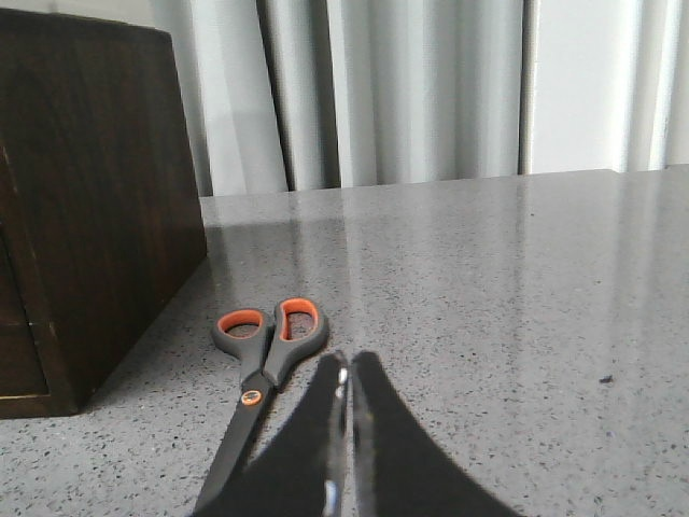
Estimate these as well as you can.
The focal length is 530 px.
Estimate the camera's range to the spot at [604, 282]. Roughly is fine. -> 40 cm
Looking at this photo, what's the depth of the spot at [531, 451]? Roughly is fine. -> 24 cm
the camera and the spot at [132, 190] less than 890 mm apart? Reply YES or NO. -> YES
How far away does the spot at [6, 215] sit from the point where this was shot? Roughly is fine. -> 25 cm
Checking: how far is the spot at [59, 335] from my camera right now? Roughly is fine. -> 27 cm
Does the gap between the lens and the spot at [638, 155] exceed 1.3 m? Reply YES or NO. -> NO
